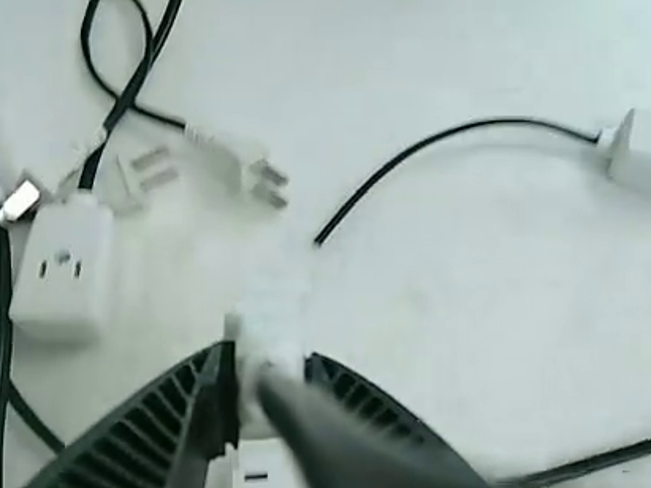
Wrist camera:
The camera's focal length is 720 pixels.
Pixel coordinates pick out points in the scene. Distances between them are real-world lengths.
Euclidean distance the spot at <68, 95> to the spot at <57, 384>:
13.7cm.
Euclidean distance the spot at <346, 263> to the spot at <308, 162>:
5.0cm.
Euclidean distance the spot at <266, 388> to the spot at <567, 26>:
26.8cm.
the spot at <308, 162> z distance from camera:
29.5cm.
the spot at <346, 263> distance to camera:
27.0cm.
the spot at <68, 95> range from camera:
31.7cm.
